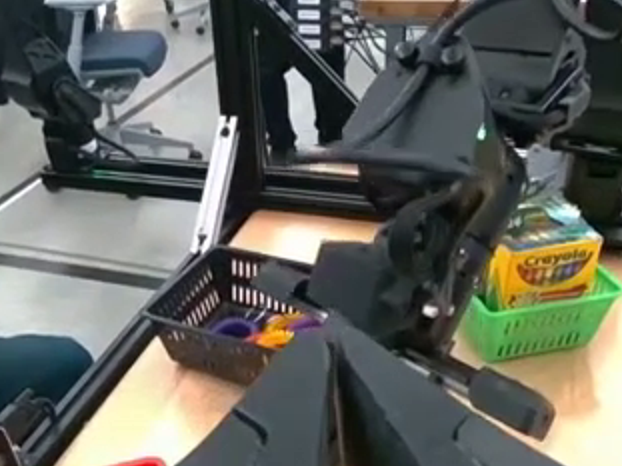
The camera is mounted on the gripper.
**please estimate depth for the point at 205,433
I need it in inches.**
It's about 17.5 in away.

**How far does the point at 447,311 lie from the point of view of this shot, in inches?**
That's 13.2 in.

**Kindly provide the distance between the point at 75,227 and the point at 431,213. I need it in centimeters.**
234.6 cm or so.

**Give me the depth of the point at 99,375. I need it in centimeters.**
Maybe 49.7 cm.

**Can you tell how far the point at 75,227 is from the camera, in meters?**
2.453 m from the camera.

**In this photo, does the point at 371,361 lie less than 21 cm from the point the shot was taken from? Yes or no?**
Yes

